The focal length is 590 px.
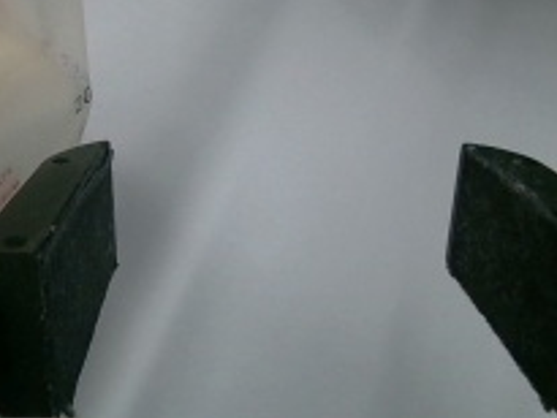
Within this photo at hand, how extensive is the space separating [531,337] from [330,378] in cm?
10.1

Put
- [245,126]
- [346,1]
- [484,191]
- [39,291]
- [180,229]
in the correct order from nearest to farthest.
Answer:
1. [39,291]
2. [484,191]
3. [180,229]
4. [245,126]
5. [346,1]

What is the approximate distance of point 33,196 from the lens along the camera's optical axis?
0.266 feet

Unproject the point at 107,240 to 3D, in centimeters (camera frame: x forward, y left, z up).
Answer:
(9.8, 2.9, -0.5)

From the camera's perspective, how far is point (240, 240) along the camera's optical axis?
0.19 m

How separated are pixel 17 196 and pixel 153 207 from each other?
106mm

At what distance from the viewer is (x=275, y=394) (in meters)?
0.17

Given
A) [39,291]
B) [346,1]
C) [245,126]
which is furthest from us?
[346,1]

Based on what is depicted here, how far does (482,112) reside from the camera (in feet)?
0.81

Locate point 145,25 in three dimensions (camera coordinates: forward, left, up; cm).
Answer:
(22.1, 5.2, 7.1)

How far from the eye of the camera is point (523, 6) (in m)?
0.28

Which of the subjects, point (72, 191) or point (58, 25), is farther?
point (58, 25)

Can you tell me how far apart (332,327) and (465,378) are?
4.5cm

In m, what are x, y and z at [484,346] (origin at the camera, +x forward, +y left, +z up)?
(0.201, -0.066, -0.044)

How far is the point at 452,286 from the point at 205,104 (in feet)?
0.35

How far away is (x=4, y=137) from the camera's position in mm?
106

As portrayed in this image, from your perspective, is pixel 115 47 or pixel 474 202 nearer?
pixel 474 202

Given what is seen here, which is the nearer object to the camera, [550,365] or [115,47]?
[550,365]

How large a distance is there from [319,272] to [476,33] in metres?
0.14

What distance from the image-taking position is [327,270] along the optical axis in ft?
0.65

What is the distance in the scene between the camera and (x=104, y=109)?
0.20 meters

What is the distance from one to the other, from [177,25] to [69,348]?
0.17m

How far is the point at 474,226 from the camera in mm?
103
